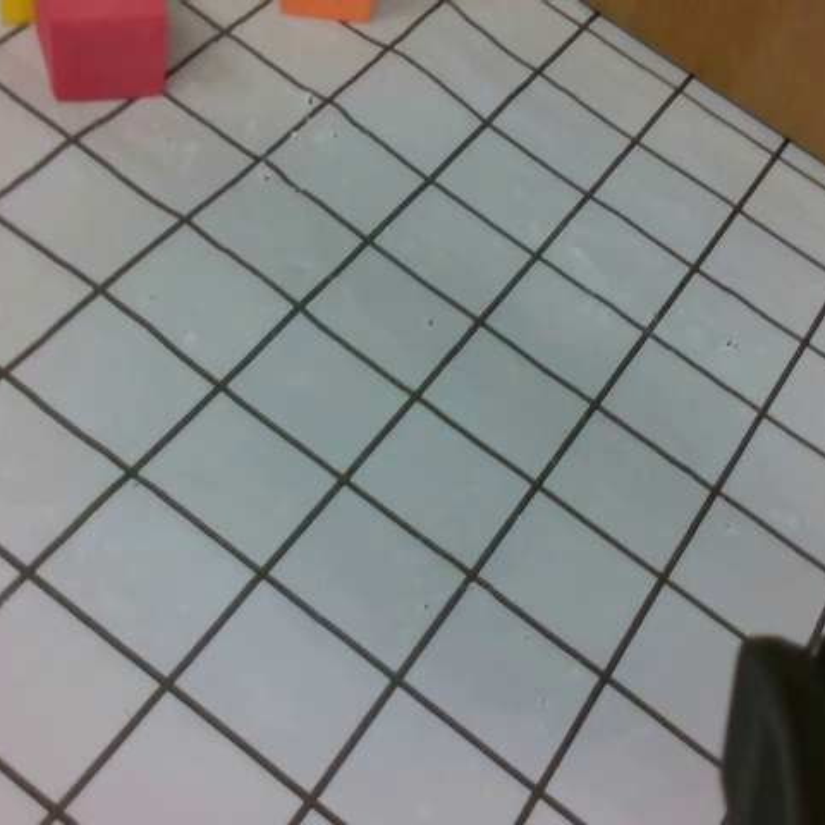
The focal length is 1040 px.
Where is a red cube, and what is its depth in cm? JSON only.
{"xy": [105, 47], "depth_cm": 33.5}
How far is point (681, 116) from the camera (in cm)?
41.6
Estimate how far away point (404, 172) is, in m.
0.369
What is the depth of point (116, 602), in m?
0.278
